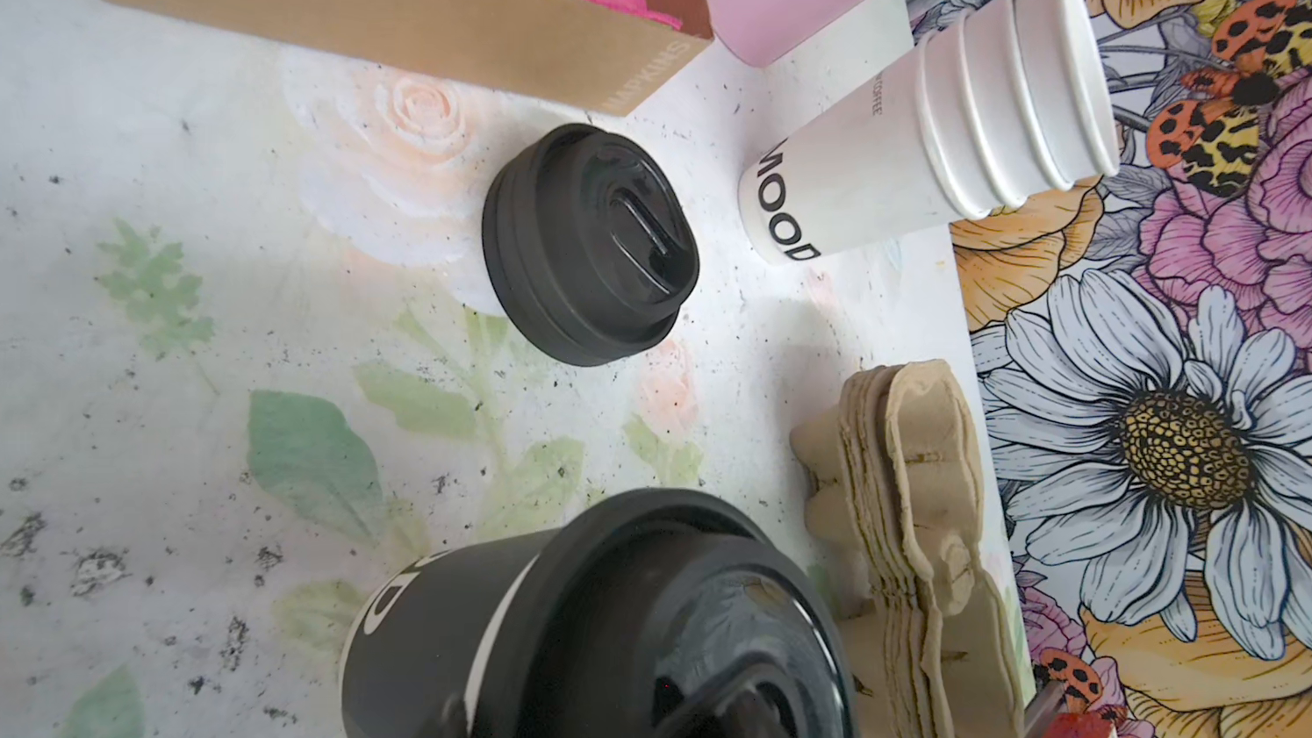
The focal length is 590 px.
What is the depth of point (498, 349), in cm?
22.6
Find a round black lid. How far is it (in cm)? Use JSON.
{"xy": [593, 261], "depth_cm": 20.9}
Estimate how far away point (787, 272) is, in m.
0.378
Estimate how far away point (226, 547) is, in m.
0.160
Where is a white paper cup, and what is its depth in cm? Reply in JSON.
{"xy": [1055, 31], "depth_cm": 23.0}
